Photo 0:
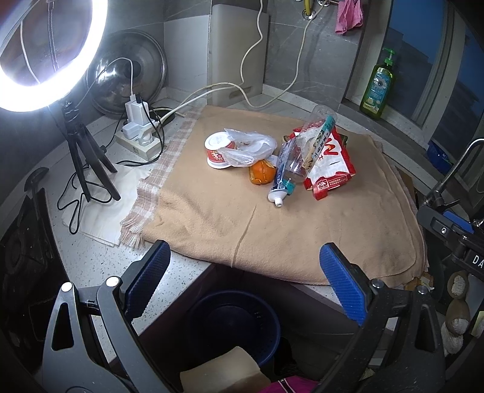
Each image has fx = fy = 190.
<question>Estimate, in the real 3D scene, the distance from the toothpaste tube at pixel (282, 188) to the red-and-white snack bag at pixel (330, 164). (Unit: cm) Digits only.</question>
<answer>12.4</answer>
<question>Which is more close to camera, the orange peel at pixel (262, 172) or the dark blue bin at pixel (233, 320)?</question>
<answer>orange peel</answer>
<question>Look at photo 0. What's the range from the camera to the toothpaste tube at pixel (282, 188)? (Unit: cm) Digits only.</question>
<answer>30.7</answer>
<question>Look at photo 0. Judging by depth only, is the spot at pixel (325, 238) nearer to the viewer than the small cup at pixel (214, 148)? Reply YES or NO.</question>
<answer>YES</answer>
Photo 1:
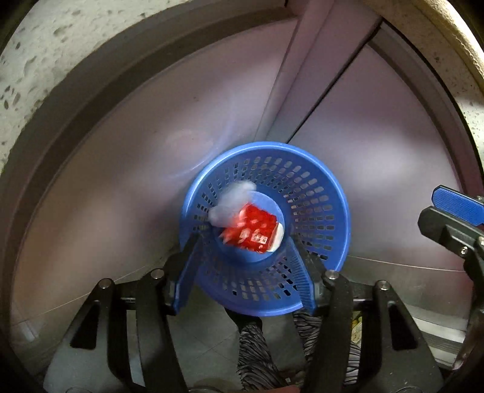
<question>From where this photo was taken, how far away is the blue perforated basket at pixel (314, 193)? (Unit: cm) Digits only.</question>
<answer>31.8</answer>
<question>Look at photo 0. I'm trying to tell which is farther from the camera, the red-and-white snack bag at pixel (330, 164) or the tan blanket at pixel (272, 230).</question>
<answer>red-and-white snack bag</answer>
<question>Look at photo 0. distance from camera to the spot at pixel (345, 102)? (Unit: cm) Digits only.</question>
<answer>58.9</answer>
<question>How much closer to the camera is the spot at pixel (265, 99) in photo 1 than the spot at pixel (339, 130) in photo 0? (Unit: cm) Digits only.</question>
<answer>34.0</answer>
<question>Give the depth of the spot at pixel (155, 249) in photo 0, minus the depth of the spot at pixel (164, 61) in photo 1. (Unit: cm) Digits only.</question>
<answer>2.7</answer>
